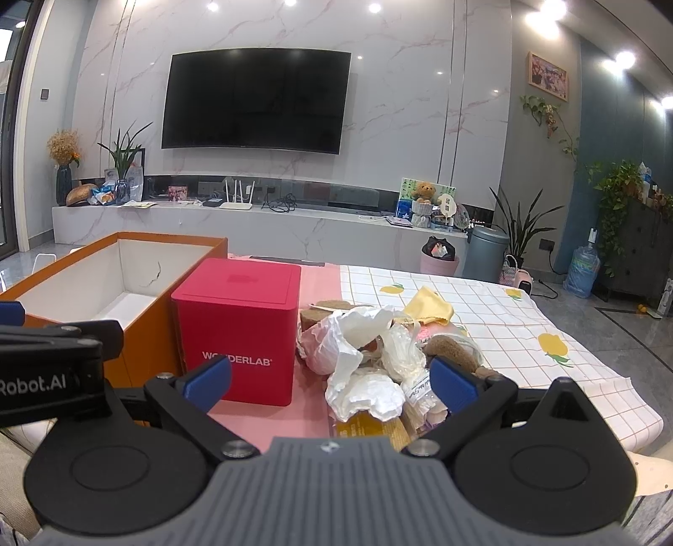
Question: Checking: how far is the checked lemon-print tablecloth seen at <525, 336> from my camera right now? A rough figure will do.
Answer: Depth: 50cm.

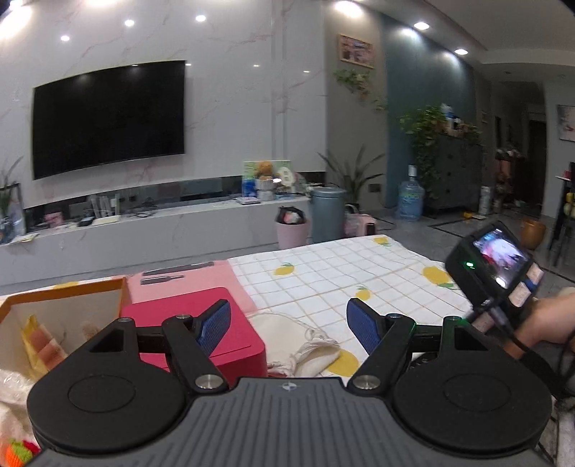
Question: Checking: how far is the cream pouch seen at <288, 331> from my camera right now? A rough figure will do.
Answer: Depth: 38cm.

